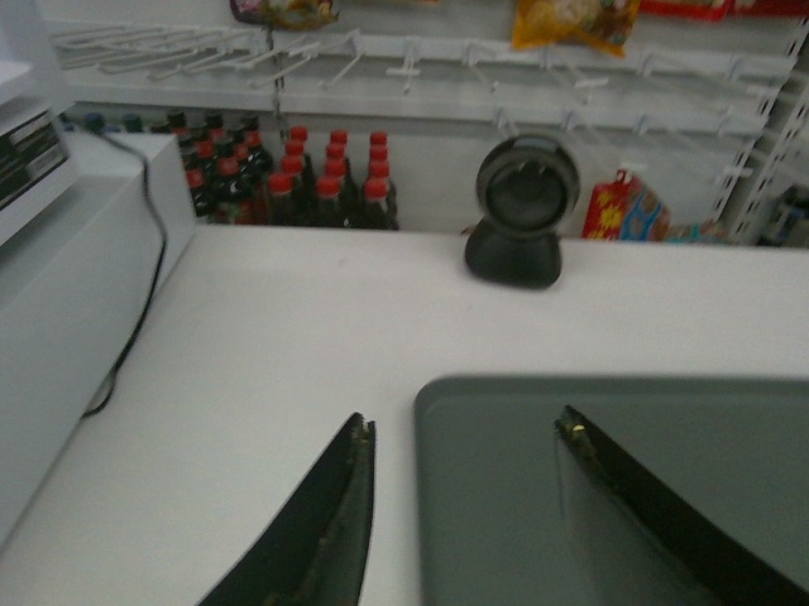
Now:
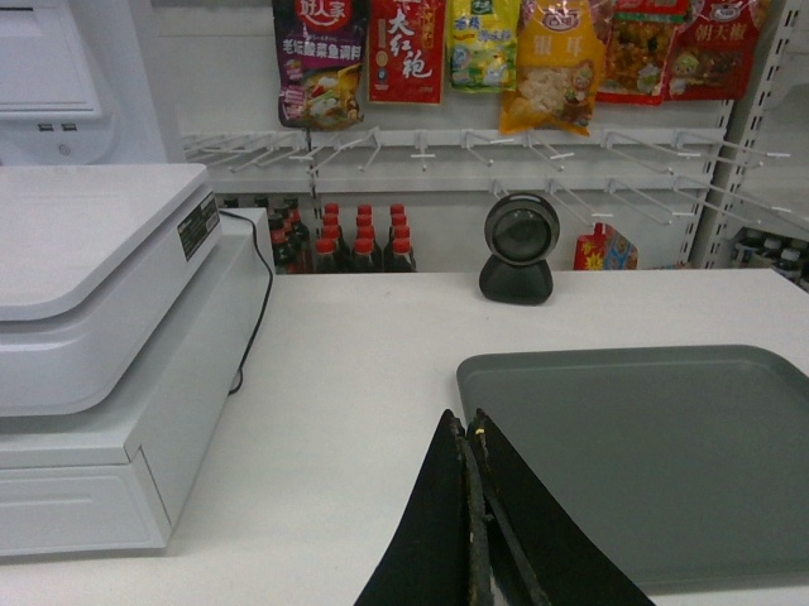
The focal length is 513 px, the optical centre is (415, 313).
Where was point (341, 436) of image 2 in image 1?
[234, 498]
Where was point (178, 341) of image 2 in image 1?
out of view
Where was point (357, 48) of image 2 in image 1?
out of view
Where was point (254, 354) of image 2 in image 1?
[141, 348]
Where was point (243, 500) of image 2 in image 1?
out of view
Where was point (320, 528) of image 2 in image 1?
out of view
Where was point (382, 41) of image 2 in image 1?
out of view
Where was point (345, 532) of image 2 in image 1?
out of view
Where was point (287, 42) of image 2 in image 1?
out of view
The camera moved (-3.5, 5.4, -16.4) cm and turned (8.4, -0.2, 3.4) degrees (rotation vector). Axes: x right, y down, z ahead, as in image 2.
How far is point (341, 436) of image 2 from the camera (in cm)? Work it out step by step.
Same point in image 1: (234, 498)
Lens distortion: small
Corrected for the turn = (234, 498) rotated by (-8.4, 0.2, -3.4) degrees = (238, 600)
Parallax in y = 600 - 436 = 164 px
Pixels from centre = 600 - 313 = 287 px
Depth = (focal length * move down - pixels from centre * move ahead) / parallax = (513 * 5.4 - 287 * (-16.4)) / 164 = (2770.2 - (-4706.8)) / 164 = 7477 / 164 = 45.6 cm
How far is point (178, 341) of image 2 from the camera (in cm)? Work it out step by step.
Same point in image 1: out of view, so can't triangulate
Depth by eye: about 38.0 cm
